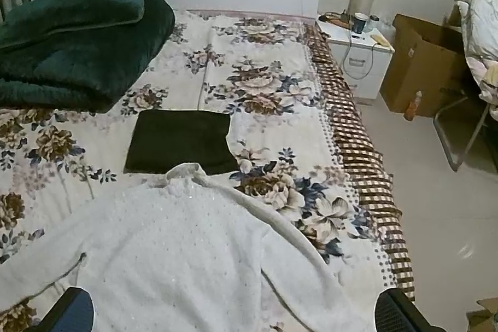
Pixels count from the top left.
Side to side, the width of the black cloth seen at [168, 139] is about twenty-eight centimetres.
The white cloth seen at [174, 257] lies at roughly seventy-seven centimetres from the camera.
